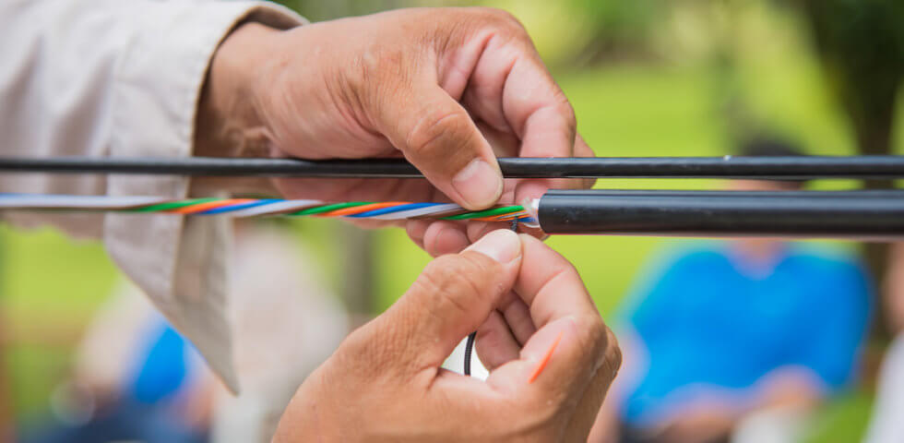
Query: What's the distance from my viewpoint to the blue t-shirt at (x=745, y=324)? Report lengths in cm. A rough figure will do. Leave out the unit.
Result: 206
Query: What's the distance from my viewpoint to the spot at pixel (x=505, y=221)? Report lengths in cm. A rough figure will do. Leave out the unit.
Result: 82
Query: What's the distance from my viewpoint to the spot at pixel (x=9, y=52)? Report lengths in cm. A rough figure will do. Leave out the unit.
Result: 101
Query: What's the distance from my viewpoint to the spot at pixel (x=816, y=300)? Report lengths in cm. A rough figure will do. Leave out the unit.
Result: 208
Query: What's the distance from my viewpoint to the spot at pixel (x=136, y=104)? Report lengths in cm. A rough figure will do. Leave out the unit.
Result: 97
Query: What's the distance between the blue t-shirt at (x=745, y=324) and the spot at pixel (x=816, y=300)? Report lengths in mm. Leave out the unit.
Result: 143
